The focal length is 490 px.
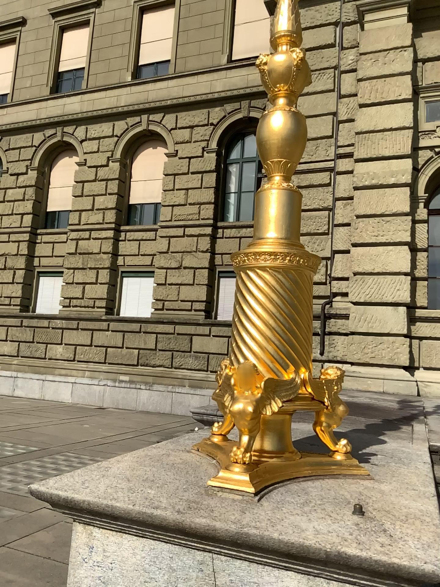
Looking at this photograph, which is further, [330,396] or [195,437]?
[195,437]

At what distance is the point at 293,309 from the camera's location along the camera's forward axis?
218 cm

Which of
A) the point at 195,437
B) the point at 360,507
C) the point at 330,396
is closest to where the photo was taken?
the point at 360,507

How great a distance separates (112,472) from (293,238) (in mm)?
1278

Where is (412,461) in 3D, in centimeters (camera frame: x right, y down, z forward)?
(99, 89, 250)

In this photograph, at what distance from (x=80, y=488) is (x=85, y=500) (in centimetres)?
9

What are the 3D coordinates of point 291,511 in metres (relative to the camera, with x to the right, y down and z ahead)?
(0.24, 0.75, 1.64)

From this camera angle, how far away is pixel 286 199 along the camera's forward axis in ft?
7.25

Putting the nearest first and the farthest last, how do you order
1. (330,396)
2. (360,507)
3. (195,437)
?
(360,507) → (330,396) → (195,437)

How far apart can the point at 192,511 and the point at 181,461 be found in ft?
1.89

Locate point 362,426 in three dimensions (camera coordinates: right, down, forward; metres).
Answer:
(0.96, 0.93, 3.27)

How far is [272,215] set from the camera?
2.22 metres

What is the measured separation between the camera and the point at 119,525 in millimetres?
1792

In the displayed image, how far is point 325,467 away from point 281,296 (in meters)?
0.77

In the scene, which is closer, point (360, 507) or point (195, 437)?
point (360, 507)

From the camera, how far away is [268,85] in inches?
94.8

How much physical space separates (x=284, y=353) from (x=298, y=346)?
79 millimetres

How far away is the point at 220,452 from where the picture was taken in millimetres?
2291

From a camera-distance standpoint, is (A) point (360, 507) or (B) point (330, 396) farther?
(B) point (330, 396)

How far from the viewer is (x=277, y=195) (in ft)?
7.25

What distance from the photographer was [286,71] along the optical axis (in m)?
2.40

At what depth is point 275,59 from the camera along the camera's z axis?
2.42 m

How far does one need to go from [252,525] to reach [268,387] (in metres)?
0.58
